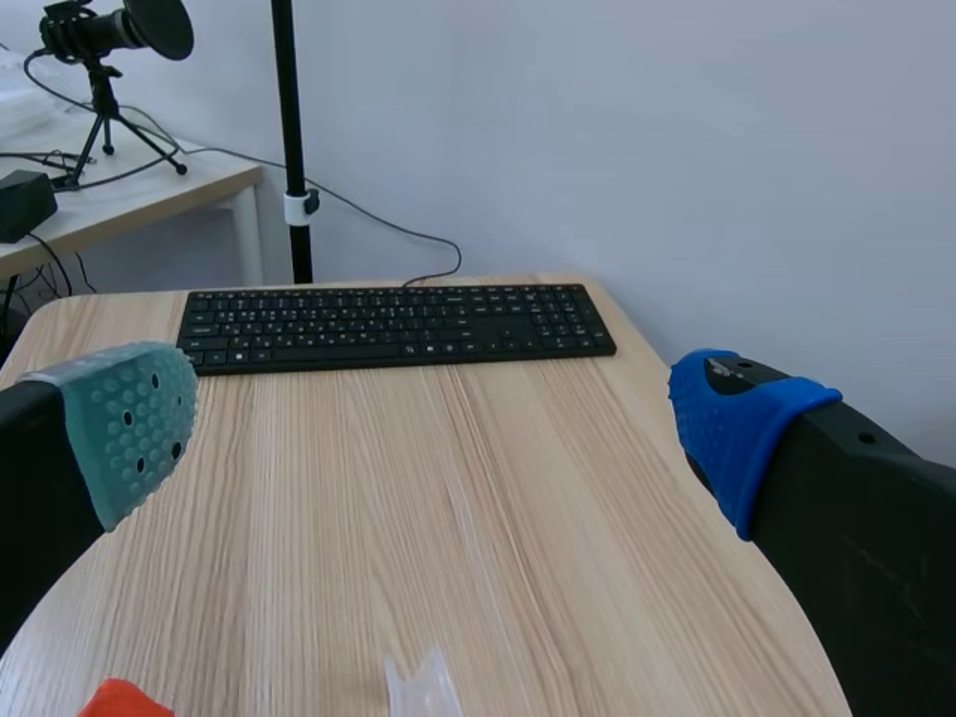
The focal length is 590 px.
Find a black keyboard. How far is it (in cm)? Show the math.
Position in the image: (287, 329)
Opposite edges: (179, 334), (600, 317)
Span in pixels = √((600 − 179)² + (334 − 317)²) = 421 px
Physical span ≈ 40.7 cm
Distance = focal length × physical span / span in pixels = 590 × 40.7 / 421 = 57.0 cm
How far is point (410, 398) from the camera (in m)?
0.51
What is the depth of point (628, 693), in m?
0.33
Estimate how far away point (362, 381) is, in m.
0.52
